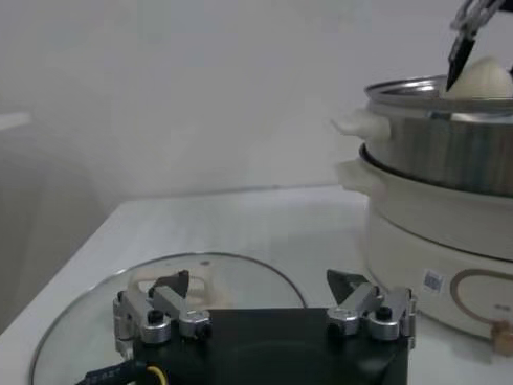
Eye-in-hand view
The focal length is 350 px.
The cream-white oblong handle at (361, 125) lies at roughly 34.1 cm from the camera.
